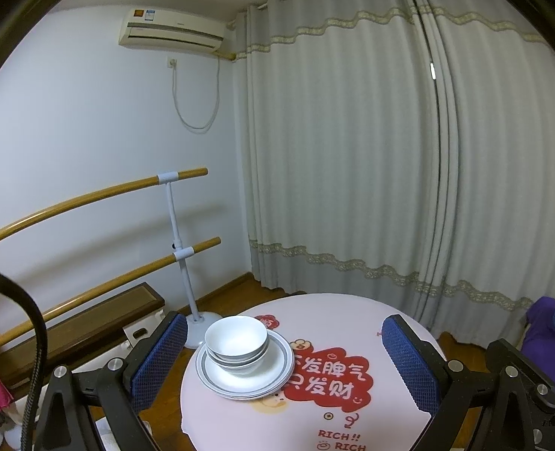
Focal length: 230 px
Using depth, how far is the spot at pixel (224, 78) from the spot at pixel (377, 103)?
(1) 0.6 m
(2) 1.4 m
2
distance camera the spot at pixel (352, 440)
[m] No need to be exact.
0.2 m
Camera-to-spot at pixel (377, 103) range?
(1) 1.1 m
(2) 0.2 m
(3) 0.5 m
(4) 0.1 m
1
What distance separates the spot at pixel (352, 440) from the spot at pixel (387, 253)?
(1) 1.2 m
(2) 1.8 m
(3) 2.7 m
1
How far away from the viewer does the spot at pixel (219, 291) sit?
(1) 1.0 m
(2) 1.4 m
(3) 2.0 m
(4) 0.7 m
3
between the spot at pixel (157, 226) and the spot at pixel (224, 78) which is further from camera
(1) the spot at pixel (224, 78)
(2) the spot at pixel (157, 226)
1
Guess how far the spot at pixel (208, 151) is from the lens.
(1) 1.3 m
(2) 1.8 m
2
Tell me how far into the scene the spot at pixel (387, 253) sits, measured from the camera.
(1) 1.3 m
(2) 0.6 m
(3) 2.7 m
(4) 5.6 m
1
